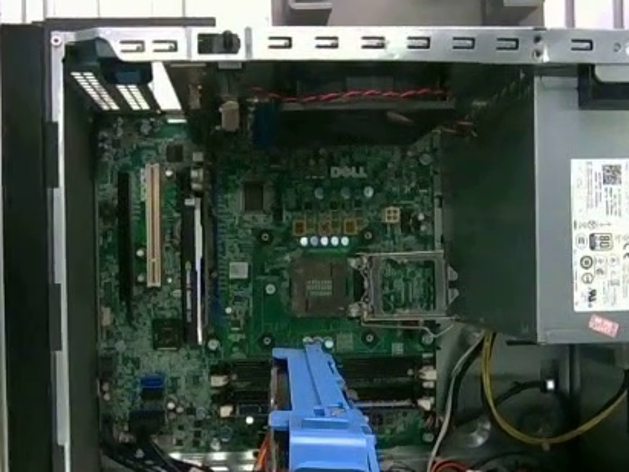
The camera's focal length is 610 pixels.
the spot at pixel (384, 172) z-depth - 451 mm.
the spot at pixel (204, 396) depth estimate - 428 mm.
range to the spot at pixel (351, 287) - 444 mm.
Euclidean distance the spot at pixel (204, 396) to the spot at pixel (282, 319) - 78 mm.
